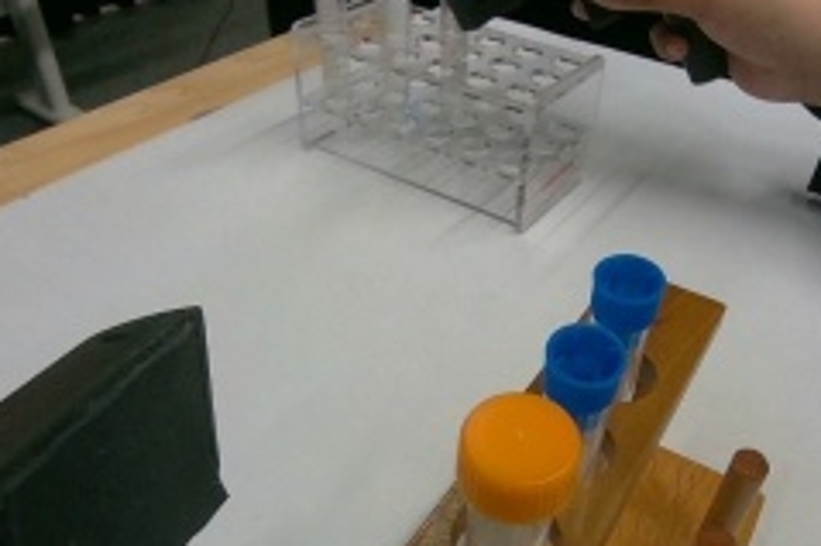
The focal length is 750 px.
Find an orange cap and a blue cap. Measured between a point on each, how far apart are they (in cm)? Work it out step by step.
Orange cap: pixel (516, 437), depth ~ 12.7 cm
Blue cap: pixel (582, 348), depth ~ 15.4 cm
Offset in the image plane ~ 2.0 cm
Depth offset = 15.4 - 12.7 = 2.7 cm
Distance = sqrt(offset in the image plane**2 + depth offset**2) = sqrt(2.0**2 + 2.7**2) = 3.4 cm
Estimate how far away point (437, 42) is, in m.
0.426
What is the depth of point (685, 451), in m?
0.291
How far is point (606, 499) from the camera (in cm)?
16.7
